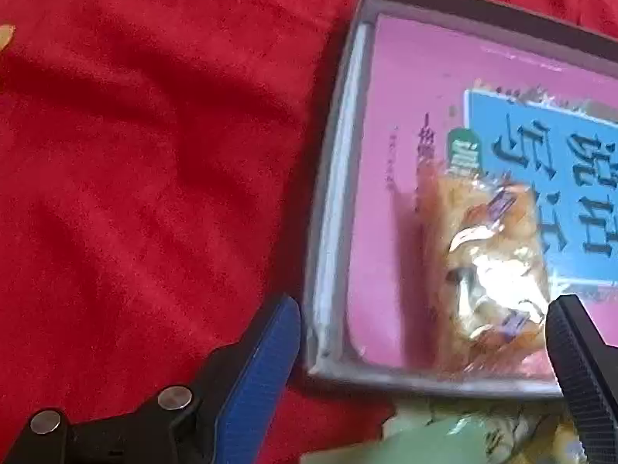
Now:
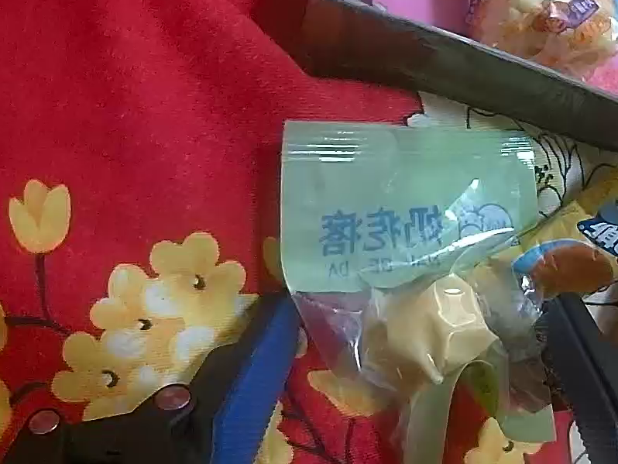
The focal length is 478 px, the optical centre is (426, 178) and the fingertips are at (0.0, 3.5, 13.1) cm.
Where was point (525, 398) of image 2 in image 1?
out of view
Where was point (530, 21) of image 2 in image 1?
[470, 348]
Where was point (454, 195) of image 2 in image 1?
out of view
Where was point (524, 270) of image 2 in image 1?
out of view
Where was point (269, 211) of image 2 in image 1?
out of view
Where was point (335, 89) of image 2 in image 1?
[330, 411]
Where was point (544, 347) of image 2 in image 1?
out of view
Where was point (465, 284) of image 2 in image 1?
out of view
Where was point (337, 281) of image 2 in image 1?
out of view
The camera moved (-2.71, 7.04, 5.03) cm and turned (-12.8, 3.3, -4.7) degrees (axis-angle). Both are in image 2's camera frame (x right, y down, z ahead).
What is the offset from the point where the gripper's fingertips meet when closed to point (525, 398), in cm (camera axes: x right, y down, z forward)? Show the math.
Match in image 1: out of view, so can't triangulate
Depth ~ 11.4 cm
Right of the camera ~ 2.6 cm
Down from the camera ~ 5.8 cm
From the fingertips = (right, down, depth) - fingertips = (2.6, 5.8, 11.4) - (0.0, 3.5, 13.1) = (2.6, 2.3, -1.7) cm
Would the fingertips close on that exact spot? maybe
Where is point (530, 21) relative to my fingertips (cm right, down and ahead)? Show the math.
Match in image 1: (470, 348)
Lens distortion: too large to triangulate
Depth ~ 13.2 cm
Right of the camera ~ 3.0 cm
Down from the camera ~ -4.6 cm
From the fingertips = (right, down, depth) - fingertips = (3.0, -4.6, 13.2) - (0.0, 3.5, 13.1) = (3.0, -8.1, 0.1) cm
Would the fingertips close on that exact spot? no
